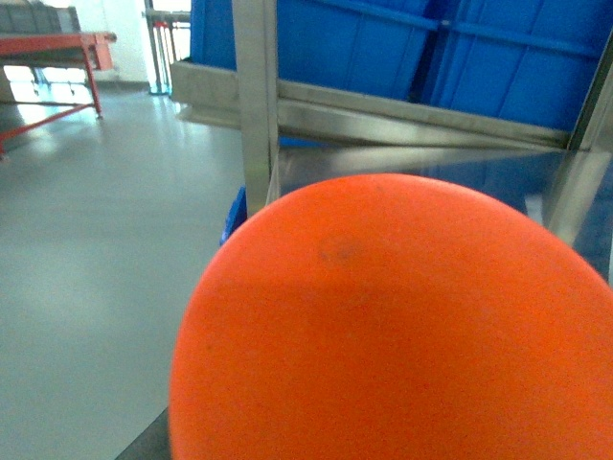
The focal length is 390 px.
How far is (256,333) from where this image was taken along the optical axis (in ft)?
0.22

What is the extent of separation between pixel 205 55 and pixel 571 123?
2.407ft

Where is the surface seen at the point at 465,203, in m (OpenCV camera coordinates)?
(0.032, -0.007, 0.081)

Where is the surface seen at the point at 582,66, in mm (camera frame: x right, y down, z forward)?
(505, -323, 717)

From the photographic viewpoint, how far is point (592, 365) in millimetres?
62

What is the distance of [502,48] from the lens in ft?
2.31

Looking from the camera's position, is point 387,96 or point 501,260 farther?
point 387,96

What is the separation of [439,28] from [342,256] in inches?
31.91

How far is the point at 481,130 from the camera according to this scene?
75.1cm

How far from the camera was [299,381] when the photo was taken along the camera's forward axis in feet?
0.20

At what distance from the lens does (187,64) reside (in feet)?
2.21

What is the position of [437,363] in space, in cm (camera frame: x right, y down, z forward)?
(2.0, 2.0, 6.2)

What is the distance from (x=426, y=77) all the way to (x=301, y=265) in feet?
2.84

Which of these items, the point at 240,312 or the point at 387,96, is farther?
the point at 387,96

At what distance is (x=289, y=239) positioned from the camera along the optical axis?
3.00 inches

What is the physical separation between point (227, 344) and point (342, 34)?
791mm

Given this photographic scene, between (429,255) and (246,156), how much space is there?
66.9 cm

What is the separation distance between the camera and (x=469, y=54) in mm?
711

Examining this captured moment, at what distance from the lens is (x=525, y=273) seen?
2.76 inches

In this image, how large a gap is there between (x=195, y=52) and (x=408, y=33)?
405mm

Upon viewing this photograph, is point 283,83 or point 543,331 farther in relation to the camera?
point 283,83
